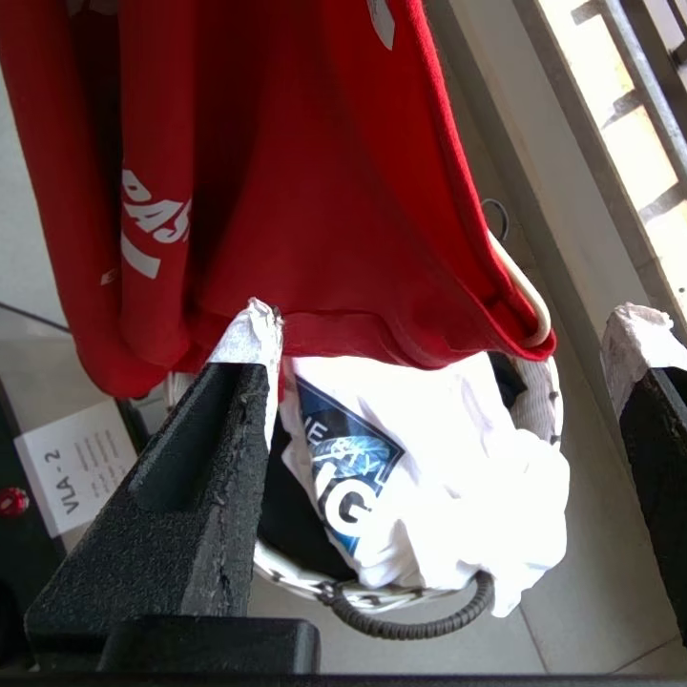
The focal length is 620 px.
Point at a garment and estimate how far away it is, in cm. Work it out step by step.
Position in the image: (436, 485)
Endpoints: (304, 489), (567, 484)
Apparent span = √((567 - 304)² + (489 - 484)²) = 263 px
Real span ≈ 23.5 cm
Depth = focal length · real span / apparent span = 620 · 23.5 / 263 = 55.4 cm
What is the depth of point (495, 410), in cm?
56.9
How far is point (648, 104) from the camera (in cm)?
74.9
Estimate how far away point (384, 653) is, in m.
0.843
